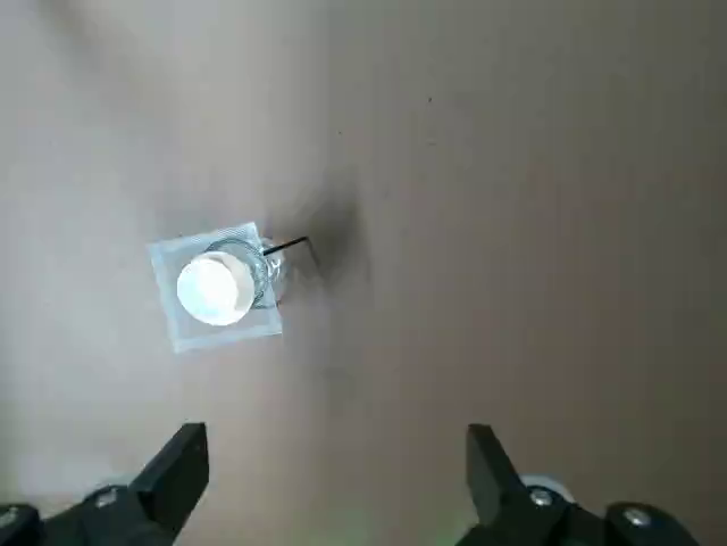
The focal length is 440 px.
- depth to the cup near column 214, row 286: 48 centimetres.
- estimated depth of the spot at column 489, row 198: 57 centimetres.
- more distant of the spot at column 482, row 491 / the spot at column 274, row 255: The spot at column 274, row 255.
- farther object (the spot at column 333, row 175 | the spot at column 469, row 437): The spot at column 333, row 175.
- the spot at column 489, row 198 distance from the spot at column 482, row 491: 50 centimetres.
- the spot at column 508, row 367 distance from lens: 60 centimetres.
